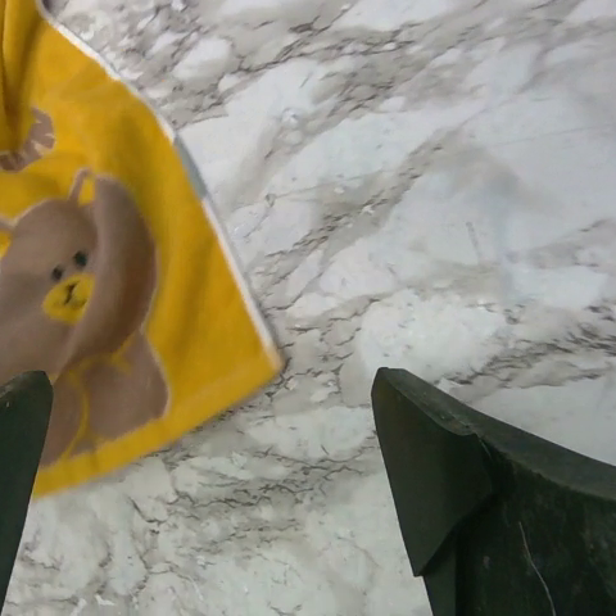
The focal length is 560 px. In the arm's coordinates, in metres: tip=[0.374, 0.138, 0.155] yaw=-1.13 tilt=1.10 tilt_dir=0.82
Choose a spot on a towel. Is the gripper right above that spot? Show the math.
Towel: at (122, 311)
Going straight down, the gripper lands at: (398, 373)
Offset right in the picture ≈ -0.152 m
Offset up in the picture ≈ 0.037 m
Picture right, in the arm's axes = (cos(yaw), sin(yaw)) = (cos(-1.13), sin(-1.13)) = (0.427, -0.904)
Picture up, in the arm's axes = (-sin(yaw), cos(yaw)) = (0.904, 0.427)
Move = offset right · picture right + offset up · picture up = -0.152 · (0.427, -0.904) + 0.037 · (0.904, 0.427) = (-0.031, 0.153) m
Target = tip + move = (0.374, 0.138) + (-0.031, 0.153) = (0.343, 0.291) m
Distance to move = √((-0.031)² + 0.153²) = 0.156 m
Lined up (within 0.02 m)? 0.156 ≥ 0.02, so no
